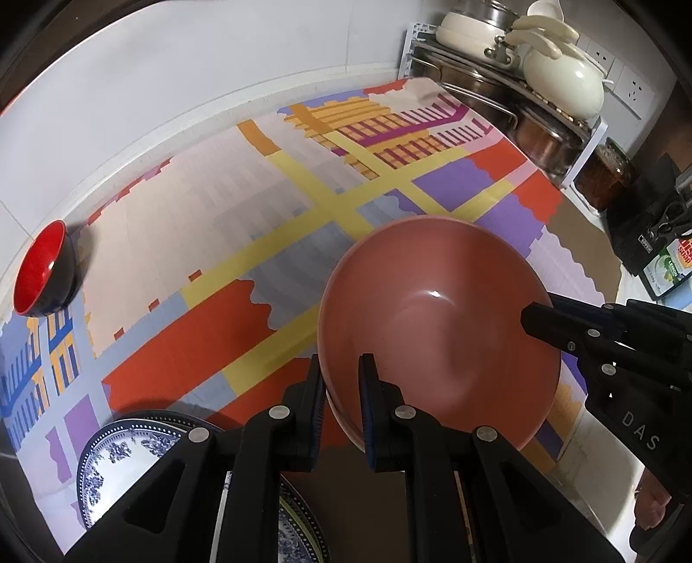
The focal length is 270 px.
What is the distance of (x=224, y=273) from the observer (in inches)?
8.28

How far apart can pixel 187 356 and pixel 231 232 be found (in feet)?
0.39

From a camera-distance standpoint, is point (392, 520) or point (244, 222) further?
point (244, 222)

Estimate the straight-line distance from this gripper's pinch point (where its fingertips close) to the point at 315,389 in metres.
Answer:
0.04

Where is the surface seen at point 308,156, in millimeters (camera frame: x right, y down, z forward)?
(-41, -163, 284)

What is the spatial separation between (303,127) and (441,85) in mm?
236

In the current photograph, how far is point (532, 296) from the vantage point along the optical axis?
0.12 m

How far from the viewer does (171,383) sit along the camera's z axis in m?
0.17

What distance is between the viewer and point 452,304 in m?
0.15

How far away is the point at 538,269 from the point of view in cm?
23.5

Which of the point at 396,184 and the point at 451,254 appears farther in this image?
the point at 396,184

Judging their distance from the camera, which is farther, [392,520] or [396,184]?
[396,184]

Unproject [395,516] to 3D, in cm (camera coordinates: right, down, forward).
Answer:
(3.7, 15.5, 13.6)

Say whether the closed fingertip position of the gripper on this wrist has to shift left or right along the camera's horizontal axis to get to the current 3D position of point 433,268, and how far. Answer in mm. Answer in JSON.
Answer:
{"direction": "right", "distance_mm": 53}

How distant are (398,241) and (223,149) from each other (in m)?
0.28

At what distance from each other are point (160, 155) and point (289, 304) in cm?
28.0

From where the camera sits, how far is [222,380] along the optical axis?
0.565ft

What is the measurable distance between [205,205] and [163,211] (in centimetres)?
5.5

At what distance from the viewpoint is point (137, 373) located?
0.17m

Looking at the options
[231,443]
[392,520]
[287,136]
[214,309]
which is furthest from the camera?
[287,136]

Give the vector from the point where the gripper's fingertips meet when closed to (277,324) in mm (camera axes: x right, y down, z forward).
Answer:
(-49, -12, 64)

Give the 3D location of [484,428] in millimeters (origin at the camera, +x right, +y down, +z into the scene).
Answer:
(43, 41, 65)

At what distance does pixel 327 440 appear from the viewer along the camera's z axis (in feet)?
0.53

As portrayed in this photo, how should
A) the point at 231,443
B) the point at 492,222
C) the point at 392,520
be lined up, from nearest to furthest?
the point at 231,443 → the point at 392,520 → the point at 492,222

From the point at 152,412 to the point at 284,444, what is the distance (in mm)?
145

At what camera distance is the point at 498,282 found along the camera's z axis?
13.6 centimetres

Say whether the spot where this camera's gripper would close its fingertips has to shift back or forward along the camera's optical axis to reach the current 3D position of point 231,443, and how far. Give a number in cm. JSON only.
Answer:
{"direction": "back", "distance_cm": 6.4}
